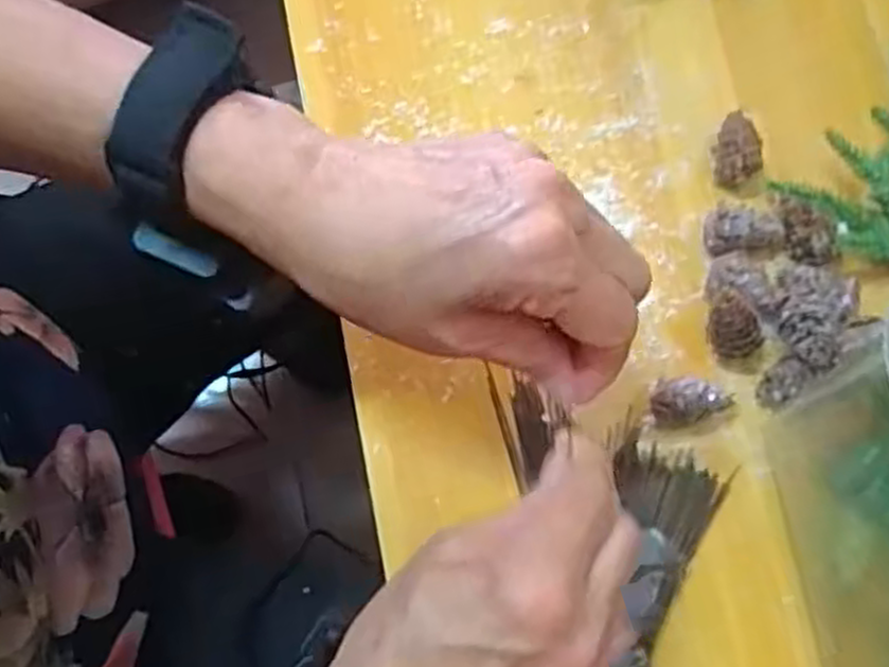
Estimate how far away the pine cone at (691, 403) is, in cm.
36.6
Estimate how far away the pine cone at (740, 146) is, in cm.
39.0
